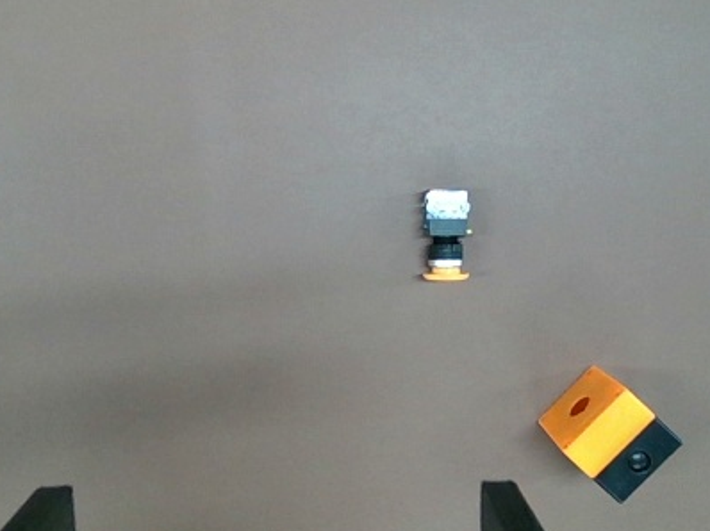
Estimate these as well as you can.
- end effector tip to the yellow-orange-capped button at (448, 239) distance (cm): 43.5
